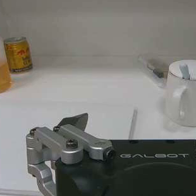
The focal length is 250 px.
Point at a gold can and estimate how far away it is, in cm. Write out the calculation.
Location: (18, 54)
Endpoints: (15, 37), (21, 71)
Span in pixels = sqrt((21 - 15)**2 + (71 - 37)**2) = 35 px
True span ~ 9.5 cm
Distance from the camera = focal length * true span / span in pixels = 250 * 9.5 / 35 = 67.9 cm
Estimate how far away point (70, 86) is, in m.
0.60
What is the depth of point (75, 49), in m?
0.81
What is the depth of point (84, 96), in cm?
55.9
